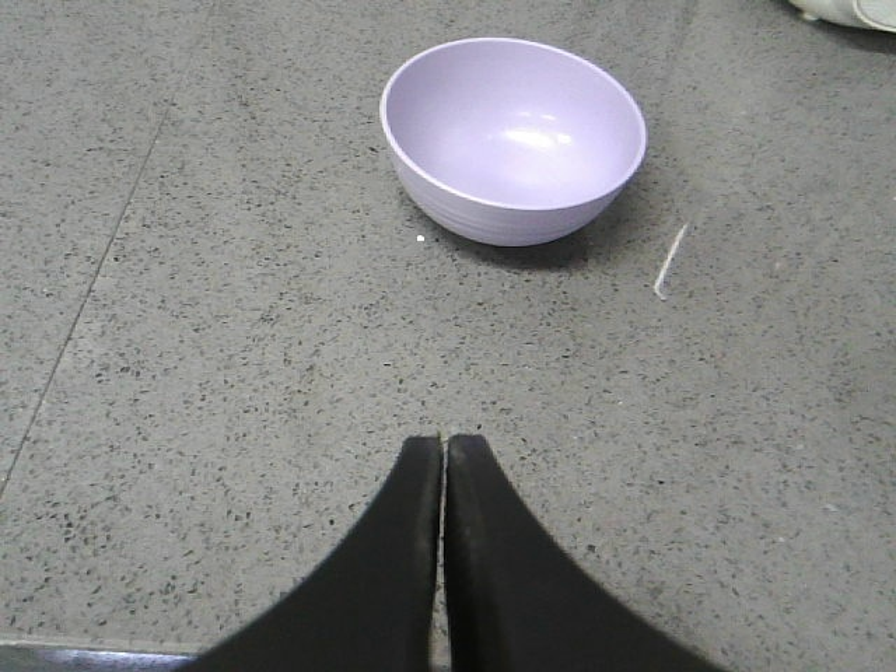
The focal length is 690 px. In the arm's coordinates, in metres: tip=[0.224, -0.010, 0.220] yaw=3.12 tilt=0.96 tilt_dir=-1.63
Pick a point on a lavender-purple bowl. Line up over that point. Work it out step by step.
Lavender-purple bowl: pixel (514, 137)
Where the gripper would land: (407, 641)
Offset right in the image ≈ 0.052 m
Offset up in the image ≈ 0.269 m
Image right, in the arm's axes = (cos(yaw), sin(yaw)) = (cos(3.12), sin(3.12)) = (-1.000, 0.022)
Image up, in the arm's axes = (-sin(yaw), cos(yaw)) = (-0.022, -1.000)
Move = offset right * image right + offset up * image up = 0.052 * (-1.000, 0.022) + 0.269 * (-0.022, -1.000) = (-0.058, -0.268) m
Goal = tip + move = (0.224, -0.010) + (-0.058, -0.268) = (0.166, -0.278) m
Length of the move = sqrt((-0.058)^2 + (-0.268)^2) = 0.274 m
Lined up to begin with (within 0.02 m)? 0.274 >= 0.02, so no
